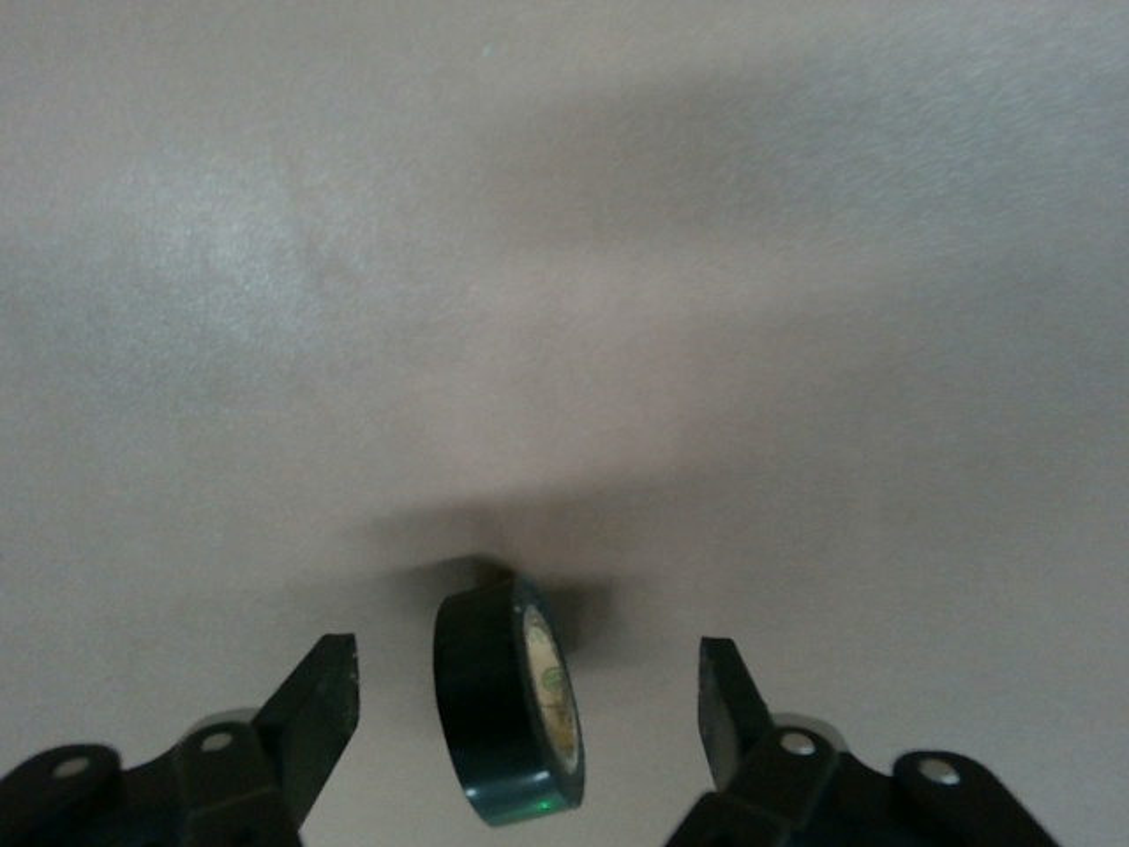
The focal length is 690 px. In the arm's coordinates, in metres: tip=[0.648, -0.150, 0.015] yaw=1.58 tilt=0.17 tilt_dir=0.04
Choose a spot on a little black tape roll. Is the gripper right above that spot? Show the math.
Little black tape roll: pixel (501, 717)
Going straight down, the gripper lands at: (527, 689)
Gap right in the picture ≈ -0.002 m
Gap up in the picture ≈ 0.015 m (measured parallel to the ground, though from here the point appears below the landing spot)
Picture right, in the arm's axes = (cos(yaw), sin(yaw)) = (cos(1.58), sin(1.58)) = (-0.009, 1.000)
Picture up, in the arm's axes = (-sin(yaw), cos(yaw)) = (-1.000, -0.009)
Move = gap right * picture right + gap up * picture up = -0.002 * (-0.009, 1.000) + 0.015 * (-1.000, -0.009) = (-0.015, -0.002) m
New position = tip + move = (0.648, -0.150) + (-0.015, -0.002) = (0.633, -0.152) m
Length of the move = sqrt((-0.015)^2 + (-0.002)^2) = 0.015 m
Lined up (within 0.02 m)? 0.015 < 0.02, so yes
